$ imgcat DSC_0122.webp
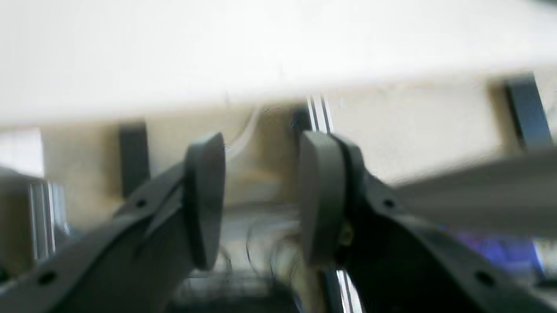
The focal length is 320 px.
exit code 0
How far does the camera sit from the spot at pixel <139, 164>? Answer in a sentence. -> The camera is 100.7 centimetres from the spot at pixel <139, 164>.
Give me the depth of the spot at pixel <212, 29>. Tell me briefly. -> About 21.2 centimetres.
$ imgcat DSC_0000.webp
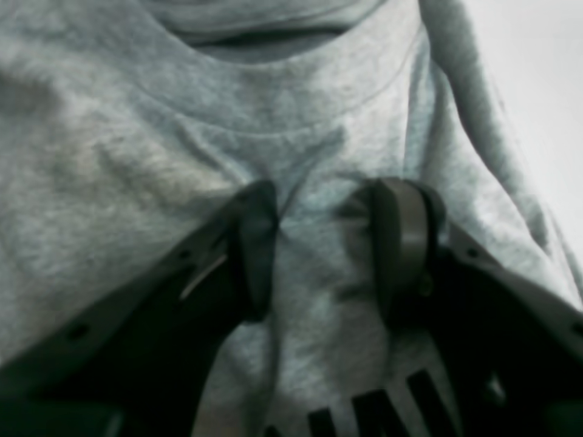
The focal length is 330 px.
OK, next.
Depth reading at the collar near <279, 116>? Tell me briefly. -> Around 11.5 centimetres.
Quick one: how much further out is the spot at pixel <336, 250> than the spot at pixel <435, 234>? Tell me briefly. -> by 2.7 centimetres
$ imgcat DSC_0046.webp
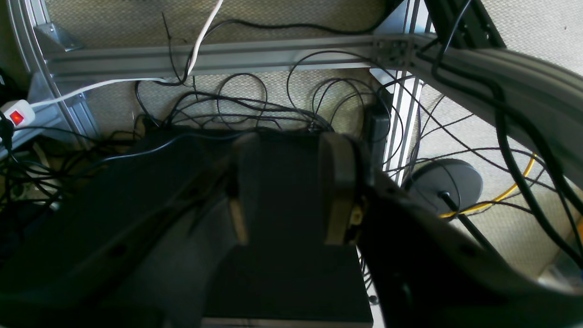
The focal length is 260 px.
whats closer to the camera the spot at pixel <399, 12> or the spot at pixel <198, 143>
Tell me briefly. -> The spot at pixel <399, 12>, by the look of it.
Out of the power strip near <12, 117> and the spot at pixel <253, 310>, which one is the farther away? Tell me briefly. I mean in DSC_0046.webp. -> Probably the power strip near <12, 117>.
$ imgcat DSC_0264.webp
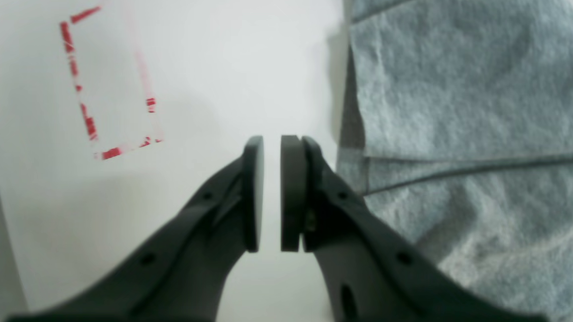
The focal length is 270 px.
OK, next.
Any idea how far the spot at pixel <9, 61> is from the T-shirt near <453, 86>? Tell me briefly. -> Close to 47.3 centimetres.
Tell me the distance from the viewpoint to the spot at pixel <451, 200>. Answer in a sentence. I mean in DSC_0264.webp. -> The spot at pixel <451, 200> sits about 20.1 centimetres away.
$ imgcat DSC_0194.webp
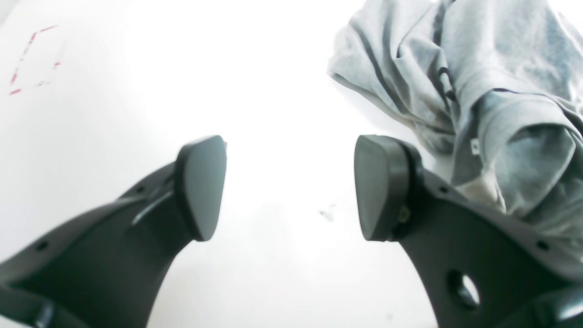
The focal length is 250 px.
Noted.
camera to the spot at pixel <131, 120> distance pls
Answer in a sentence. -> It's about 28.6 centimetres away.
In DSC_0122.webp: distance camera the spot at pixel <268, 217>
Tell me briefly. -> Approximately 91.6 centimetres.
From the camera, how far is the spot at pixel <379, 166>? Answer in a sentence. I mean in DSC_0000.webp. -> The camera is 11.1 centimetres from the spot at pixel <379, 166>.
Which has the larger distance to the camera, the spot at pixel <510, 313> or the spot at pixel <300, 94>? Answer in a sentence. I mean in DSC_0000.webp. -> My answer is the spot at pixel <300, 94>.
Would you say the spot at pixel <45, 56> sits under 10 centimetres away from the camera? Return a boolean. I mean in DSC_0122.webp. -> False
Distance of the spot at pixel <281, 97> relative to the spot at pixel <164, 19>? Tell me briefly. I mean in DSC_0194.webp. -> Approximately 25.9 centimetres.
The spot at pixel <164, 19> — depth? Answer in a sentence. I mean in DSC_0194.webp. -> The camera is 38.6 centimetres from the spot at pixel <164, 19>.
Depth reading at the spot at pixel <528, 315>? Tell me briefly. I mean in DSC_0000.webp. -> Roughly 5.6 centimetres from the viewpoint.
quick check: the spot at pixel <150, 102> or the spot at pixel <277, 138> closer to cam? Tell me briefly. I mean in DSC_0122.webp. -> The spot at pixel <150, 102>.
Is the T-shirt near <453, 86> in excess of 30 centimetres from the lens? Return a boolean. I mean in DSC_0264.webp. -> False
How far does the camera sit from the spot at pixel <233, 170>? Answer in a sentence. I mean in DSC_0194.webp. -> The spot at pixel <233, 170> sits about 24.6 centimetres away.
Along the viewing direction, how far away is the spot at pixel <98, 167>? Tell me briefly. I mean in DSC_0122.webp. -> 101.1 centimetres or so.
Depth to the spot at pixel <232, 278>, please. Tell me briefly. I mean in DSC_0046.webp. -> Maybe 32.2 centimetres.
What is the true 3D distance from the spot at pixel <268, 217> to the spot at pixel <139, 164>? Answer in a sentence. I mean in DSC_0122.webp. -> I'd say 44.7 centimetres.
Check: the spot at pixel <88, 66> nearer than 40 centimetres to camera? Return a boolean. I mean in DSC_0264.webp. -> True
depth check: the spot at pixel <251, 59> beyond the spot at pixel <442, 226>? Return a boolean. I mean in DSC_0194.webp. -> True
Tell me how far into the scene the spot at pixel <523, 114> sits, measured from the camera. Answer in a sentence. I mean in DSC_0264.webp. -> Its depth is about 19.0 centimetres.
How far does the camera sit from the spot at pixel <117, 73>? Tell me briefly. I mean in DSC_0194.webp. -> 32.9 centimetres.
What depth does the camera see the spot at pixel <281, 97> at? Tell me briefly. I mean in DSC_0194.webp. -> Somewhere near 29.1 centimetres.
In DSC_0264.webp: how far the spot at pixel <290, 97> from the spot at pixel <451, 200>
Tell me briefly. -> Estimated: 14.8 centimetres.
